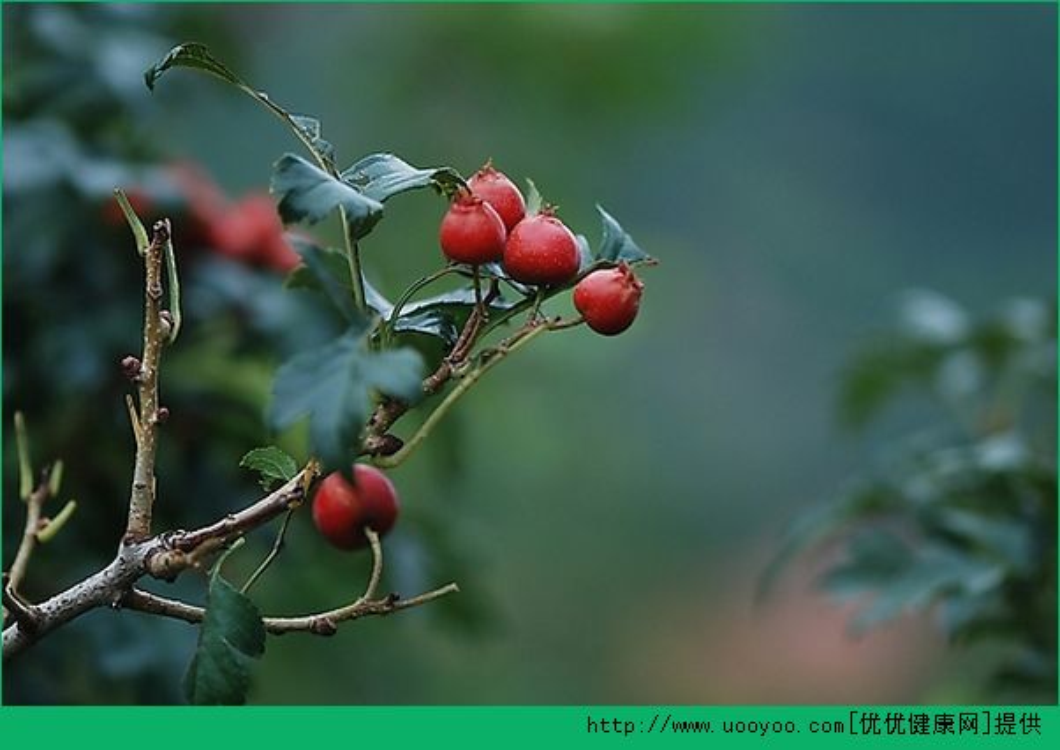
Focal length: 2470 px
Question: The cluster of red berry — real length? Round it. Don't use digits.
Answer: Four centimetres.

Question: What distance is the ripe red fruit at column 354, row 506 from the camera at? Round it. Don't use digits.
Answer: Forty-four centimetres.

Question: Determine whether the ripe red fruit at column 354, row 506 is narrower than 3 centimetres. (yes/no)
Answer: Yes.

